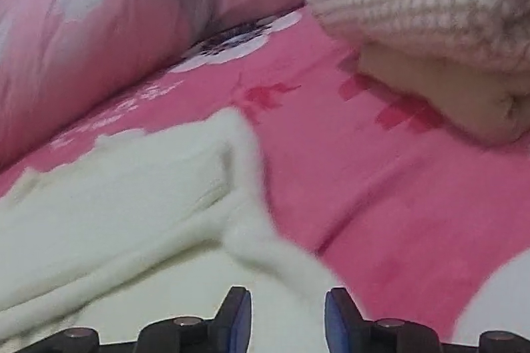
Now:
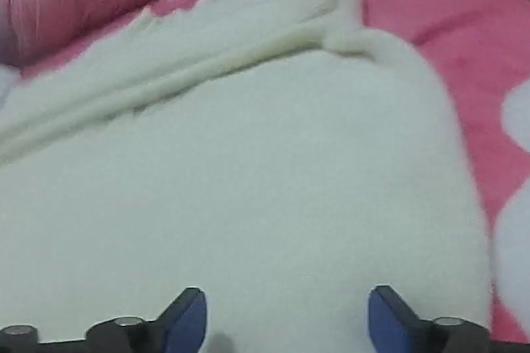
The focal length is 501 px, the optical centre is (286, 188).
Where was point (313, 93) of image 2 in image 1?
hidden
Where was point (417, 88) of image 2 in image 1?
hidden
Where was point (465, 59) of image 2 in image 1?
[397, 263]
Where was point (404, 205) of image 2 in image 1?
out of view
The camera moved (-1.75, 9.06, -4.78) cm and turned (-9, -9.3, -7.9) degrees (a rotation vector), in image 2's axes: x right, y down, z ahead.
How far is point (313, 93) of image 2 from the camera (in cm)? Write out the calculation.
Match in image 1: hidden, so can't triangulate
Depth by eye: about 29.4 cm
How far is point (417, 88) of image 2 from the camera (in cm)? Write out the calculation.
Match in image 1: hidden, so can't triangulate
Depth by eye: about 24.5 cm
